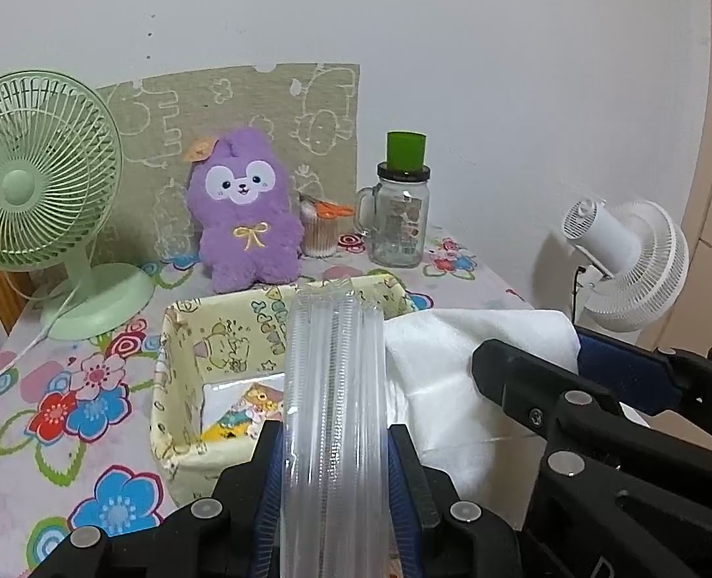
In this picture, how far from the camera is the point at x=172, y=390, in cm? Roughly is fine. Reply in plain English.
In this image, the depth of the point at x=172, y=390 is roughly 24 cm.

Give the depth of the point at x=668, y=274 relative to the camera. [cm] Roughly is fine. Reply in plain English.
The range from the camera to the point at x=668, y=274 is 58 cm.

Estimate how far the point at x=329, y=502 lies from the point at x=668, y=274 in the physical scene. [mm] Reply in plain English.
Taking depth into account, the point at x=668, y=274 and the point at x=329, y=502 are 771 mm apart.

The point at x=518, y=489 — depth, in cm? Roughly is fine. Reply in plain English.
Looking through the camera, the point at x=518, y=489 is about 11 cm away.

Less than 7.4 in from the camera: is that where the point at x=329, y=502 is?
yes

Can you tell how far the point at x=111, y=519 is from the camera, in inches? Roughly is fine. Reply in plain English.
The estimated depth of the point at x=111, y=519 from the camera is 9 in.

